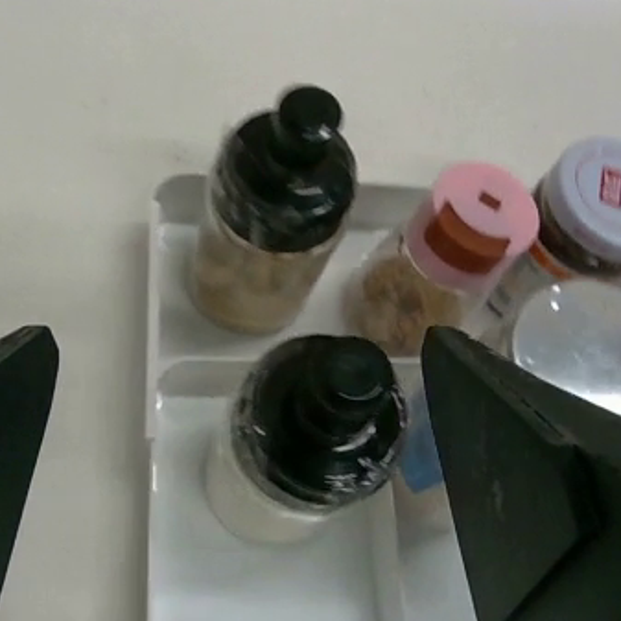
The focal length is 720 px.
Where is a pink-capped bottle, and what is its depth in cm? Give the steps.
Position in the image: (433, 269)
Edge pixels: (402, 226), (484, 297)
Span in pixels = sqrt((484 - 402)**2 + (297 - 226)**2) = 108 px
True span ~ 4.7 cm
Distance = focal length * true span / span in pixels = 720 * 4.7 / 108 = 31.3 cm
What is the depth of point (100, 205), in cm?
39.2
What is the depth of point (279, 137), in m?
0.263
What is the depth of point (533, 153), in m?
0.461
